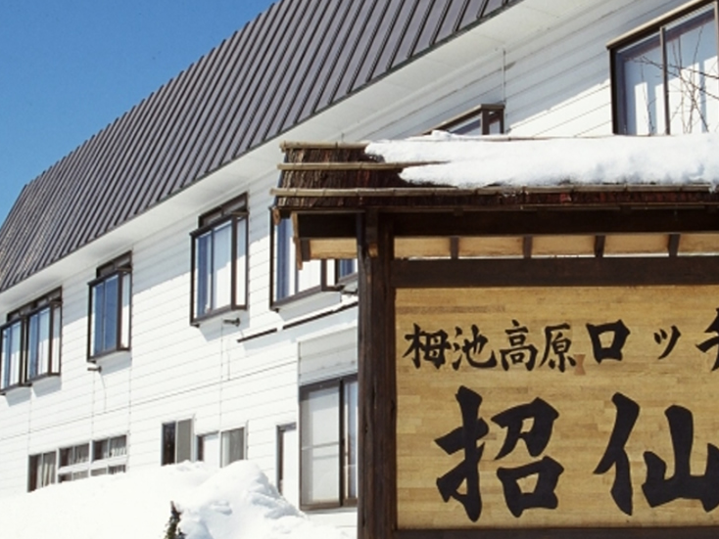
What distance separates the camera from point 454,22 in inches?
523

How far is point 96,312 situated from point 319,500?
29.4 feet

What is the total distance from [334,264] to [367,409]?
10.3 metres

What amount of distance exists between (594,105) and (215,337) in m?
9.24

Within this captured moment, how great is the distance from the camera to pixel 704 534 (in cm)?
546

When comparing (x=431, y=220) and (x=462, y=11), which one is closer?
(x=431, y=220)

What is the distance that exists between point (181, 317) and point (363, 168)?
15448mm

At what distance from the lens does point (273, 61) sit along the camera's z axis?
58.9 ft

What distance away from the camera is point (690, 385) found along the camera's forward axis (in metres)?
5.68

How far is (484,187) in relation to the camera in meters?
5.42

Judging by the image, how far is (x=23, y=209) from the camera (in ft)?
94.2

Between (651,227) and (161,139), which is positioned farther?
(161,139)

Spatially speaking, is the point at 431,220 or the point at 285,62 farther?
the point at 285,62

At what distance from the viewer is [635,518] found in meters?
5.52

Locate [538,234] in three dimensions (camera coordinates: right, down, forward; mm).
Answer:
(905, -179, 5805)

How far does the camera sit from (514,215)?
5835 millimetres

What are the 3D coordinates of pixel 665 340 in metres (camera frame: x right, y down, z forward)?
(1.54, 0.36, 5.73)

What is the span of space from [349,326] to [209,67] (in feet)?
23.8

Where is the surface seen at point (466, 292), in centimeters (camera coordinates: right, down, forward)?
(54, 12, 583)

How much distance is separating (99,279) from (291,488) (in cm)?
816

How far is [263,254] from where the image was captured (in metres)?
18.1

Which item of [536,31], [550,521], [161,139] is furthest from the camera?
[161,139]

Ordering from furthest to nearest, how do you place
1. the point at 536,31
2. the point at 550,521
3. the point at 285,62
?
the point at 285,62, the point at 536,31, the point at 550,521
